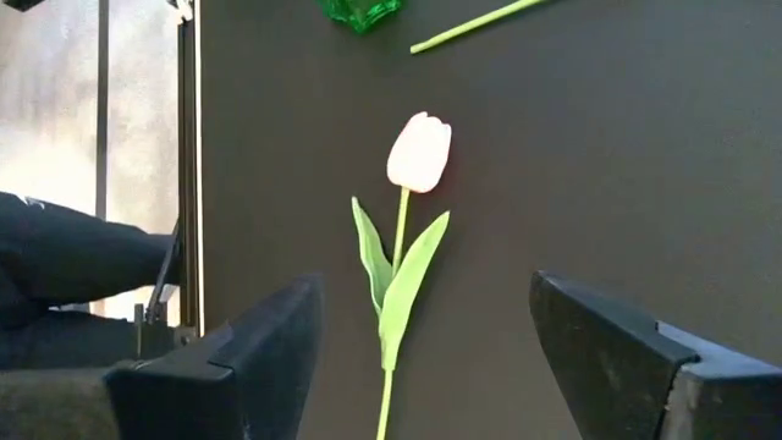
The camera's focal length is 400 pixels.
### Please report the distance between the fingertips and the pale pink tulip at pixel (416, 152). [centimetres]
13.8 centimetres

